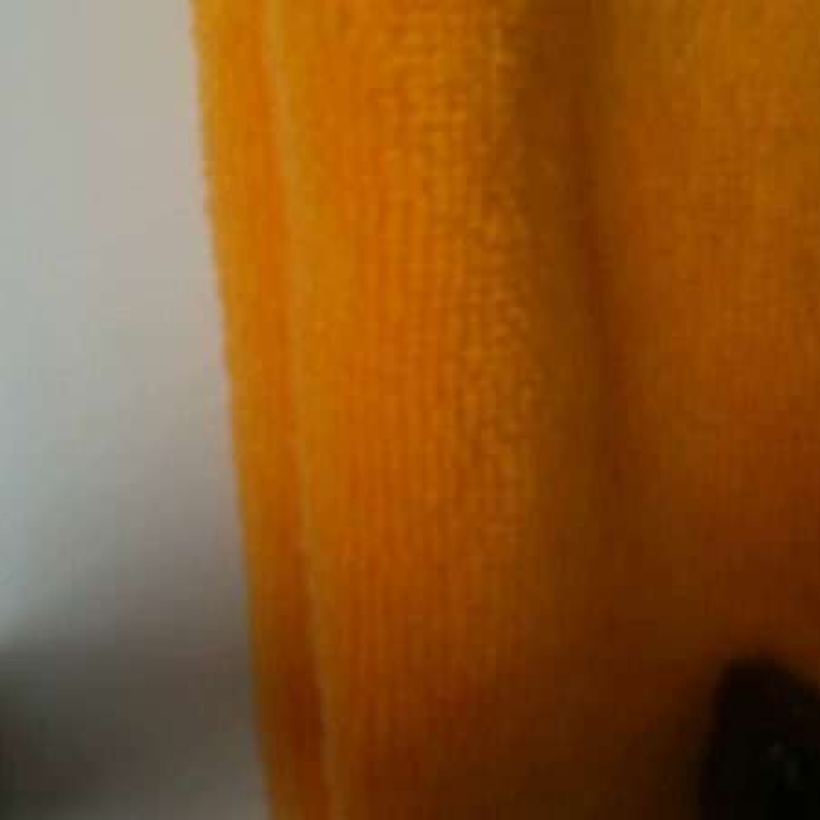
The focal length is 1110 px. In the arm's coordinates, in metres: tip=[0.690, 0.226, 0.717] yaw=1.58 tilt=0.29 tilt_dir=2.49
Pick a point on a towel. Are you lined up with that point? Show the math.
Towel: at (544, 246)
Spot straight below the gripper: (330, 716)
Gap right in the image ≈ 0.014 m
Gap up in the image ≈ 0.051 m
Image right, in the arm's axes = (cos(yaw), sin(yaw)) = (cos(1.58), sin(1.58)) = (-0.009, 1.000)
Image up, in the arm's axes = (-sin(yaw), cos(yaw)) = (-1.000, -0.009)
Move = gap right × image right + gap up × image up = 0.014 × (-0.009, 1.000) + 0.051 × (-1.000, -0.009) = (-0.051, 0.014) m
Target = tip + move = (0.690, 0.226) + (-0.051, 0.014) = (0.639, 0.240) m
Length of the move = √((-0.051)² + 0.014²) = 0.053 m
Lined up (within 0.02 m)? 0.053 ≥ 0.02, so no
